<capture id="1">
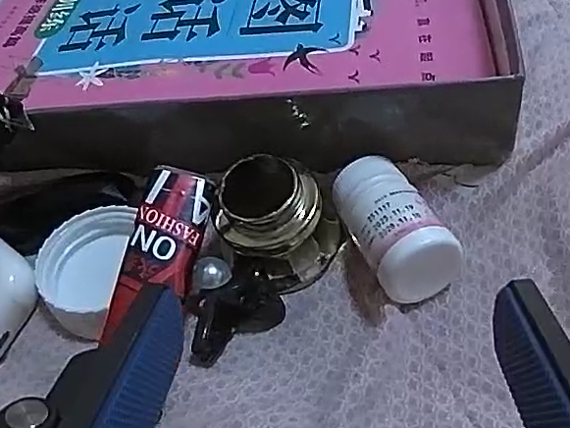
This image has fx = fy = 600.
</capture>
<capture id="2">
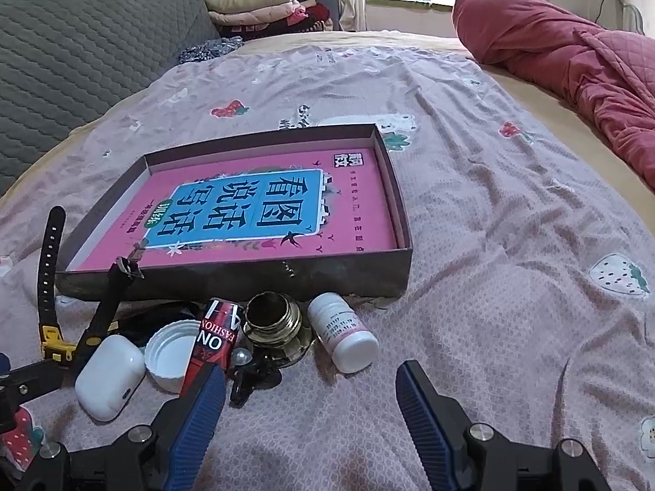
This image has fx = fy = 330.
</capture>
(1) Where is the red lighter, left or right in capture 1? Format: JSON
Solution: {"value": "left"}
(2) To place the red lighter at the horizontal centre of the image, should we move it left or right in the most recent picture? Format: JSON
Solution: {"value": "right"}
